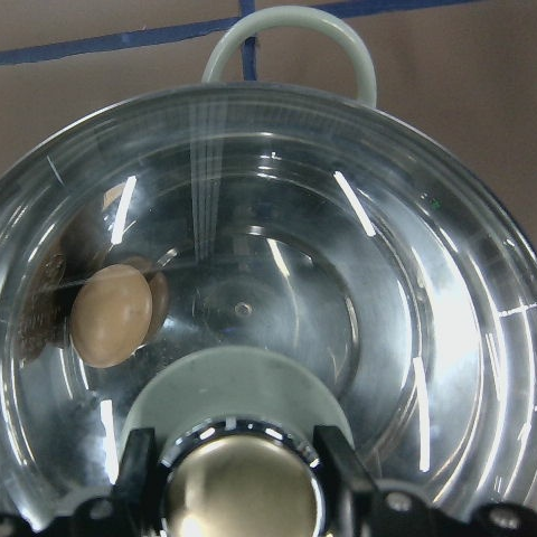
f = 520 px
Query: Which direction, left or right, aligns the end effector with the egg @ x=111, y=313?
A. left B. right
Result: A. left
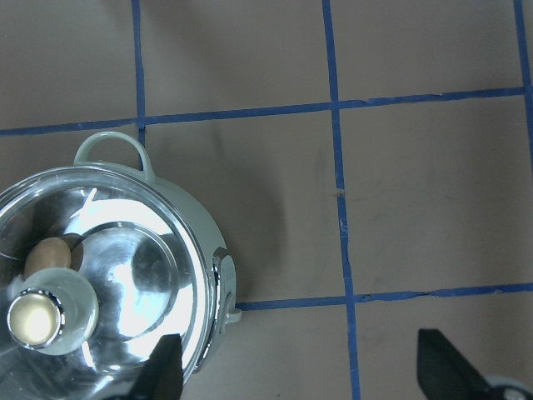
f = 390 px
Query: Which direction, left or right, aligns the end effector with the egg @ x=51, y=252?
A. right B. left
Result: B. left
